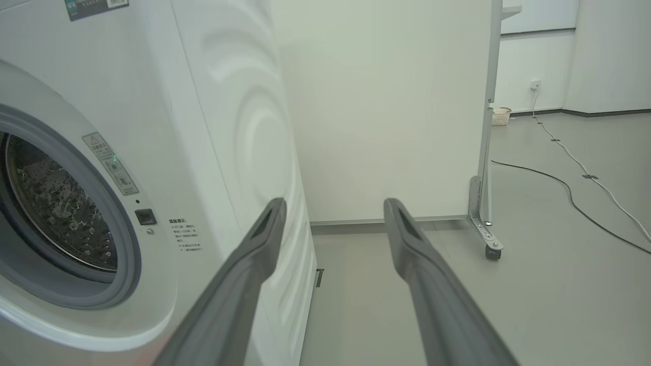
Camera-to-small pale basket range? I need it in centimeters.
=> 264.3cm
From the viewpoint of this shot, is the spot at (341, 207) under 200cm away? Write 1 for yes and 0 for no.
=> 1
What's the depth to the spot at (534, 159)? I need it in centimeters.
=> 162.7cm
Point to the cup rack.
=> The camera can't see the cup rack from here.
